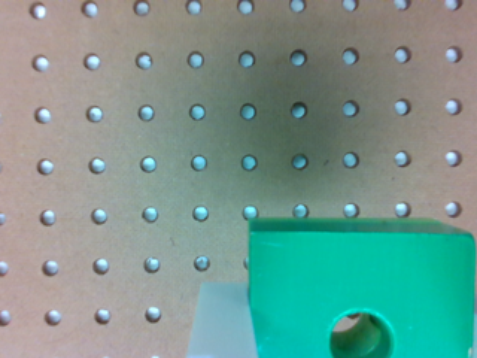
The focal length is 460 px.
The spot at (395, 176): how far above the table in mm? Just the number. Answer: 0
